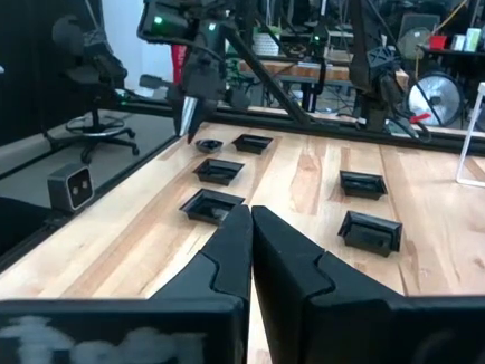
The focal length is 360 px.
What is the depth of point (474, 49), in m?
3.478
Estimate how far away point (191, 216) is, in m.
0.437
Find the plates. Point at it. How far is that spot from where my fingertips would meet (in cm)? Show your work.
Where the fingertips would meet: at (261, 228), depth ≈ 10.9 cm
Plates: at (368, 230), depth ≈ 40.7 cm
Forward = object depth - fingertip depth = 40.7 - 10.9 = 29.8 cm
Right of the fingertips ≈ 15.0 cm
Down from the fingertips ≈ 5.4 cm
Straight-line distance = √(forward² + right² + down²) = √(29.8² + 15.0² + 5.4²) = 33.8 cm
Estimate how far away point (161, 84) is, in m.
0.576
